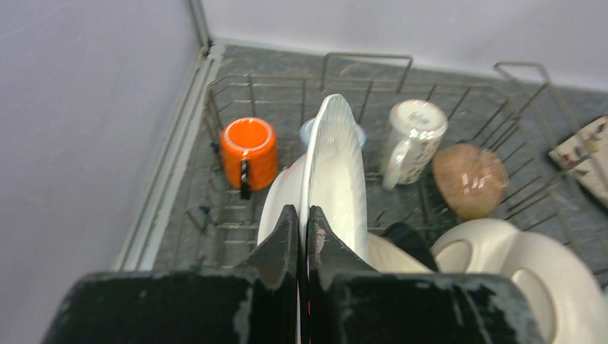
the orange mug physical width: 84mm
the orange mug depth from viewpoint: 463mm
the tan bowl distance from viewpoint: 454mm
